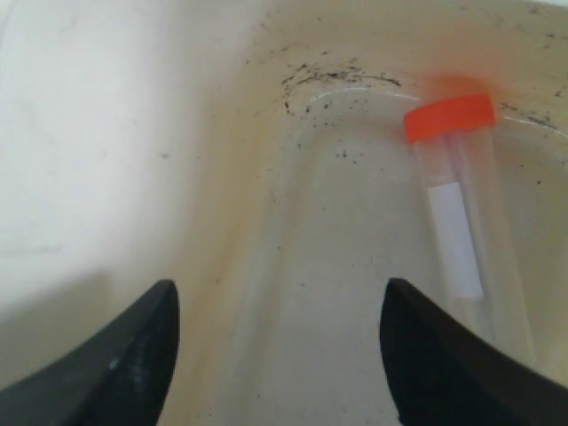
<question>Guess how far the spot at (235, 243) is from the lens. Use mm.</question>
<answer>226 millimeters.</answer>
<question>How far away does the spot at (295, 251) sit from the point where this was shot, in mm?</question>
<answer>219 millimeters.</answer>
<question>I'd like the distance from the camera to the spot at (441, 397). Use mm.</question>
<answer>82 millimeters.</answer>
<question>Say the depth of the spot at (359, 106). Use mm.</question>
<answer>208 millimeters.</answer>
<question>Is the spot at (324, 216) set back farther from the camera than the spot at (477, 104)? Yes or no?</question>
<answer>Yes.</answer>
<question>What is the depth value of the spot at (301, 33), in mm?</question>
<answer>182 millimeters.</answer>
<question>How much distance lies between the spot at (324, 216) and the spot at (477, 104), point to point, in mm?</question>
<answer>83 millimeters.</answer>
